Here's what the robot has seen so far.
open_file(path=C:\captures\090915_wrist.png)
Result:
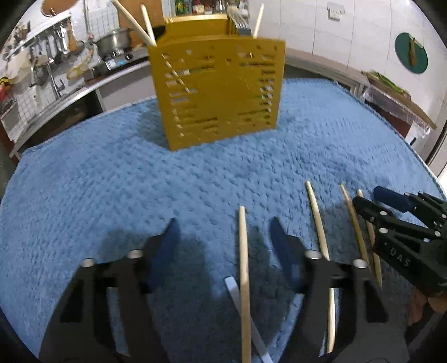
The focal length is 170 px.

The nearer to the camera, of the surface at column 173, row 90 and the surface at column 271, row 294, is the surface at column 271, row 294.
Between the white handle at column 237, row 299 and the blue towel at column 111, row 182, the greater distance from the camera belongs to the blue towel.
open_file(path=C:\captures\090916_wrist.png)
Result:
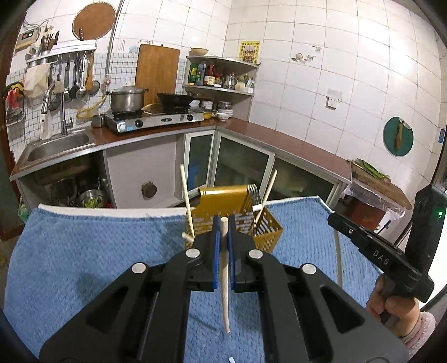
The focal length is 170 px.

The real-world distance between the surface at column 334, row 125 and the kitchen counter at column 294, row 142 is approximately 45 cm.
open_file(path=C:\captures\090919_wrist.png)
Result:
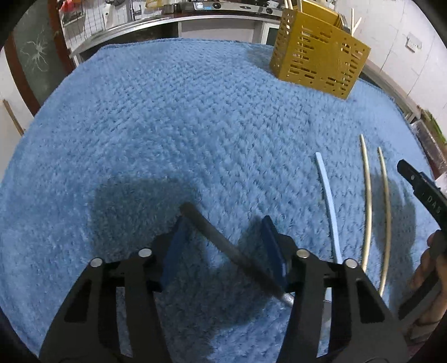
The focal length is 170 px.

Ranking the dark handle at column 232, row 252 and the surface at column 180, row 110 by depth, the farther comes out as the surface at column 180, row 110.
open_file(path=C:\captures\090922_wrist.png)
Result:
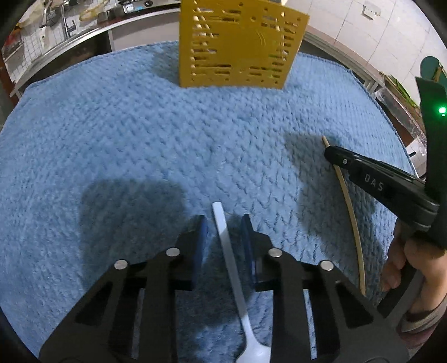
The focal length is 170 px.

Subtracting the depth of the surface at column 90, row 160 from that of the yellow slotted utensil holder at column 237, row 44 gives 2 cm.
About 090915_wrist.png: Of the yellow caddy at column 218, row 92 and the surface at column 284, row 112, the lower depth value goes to the yellow caddy at column 218, row 92.
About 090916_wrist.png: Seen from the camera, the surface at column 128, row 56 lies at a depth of 100 cm.
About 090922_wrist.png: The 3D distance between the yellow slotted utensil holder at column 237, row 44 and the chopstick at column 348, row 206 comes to 22 cm.
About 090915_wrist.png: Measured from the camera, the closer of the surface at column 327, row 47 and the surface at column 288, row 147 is the surface at column 288, row 147.
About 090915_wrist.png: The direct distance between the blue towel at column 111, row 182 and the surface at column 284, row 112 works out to 28 cm.
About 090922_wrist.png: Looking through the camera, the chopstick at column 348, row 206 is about 15 cm away.
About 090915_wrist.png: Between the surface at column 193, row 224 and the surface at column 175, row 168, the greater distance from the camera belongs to the surface at column 175, row 168.
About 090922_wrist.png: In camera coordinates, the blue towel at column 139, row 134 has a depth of 16 cm.
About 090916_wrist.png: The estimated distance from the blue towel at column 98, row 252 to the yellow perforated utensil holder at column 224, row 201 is 30 cm.
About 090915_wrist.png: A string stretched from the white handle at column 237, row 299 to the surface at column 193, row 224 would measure 7 cm.
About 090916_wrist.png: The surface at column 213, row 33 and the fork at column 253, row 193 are 206 cm apart.
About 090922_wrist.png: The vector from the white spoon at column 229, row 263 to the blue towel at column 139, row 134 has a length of 14 cm.
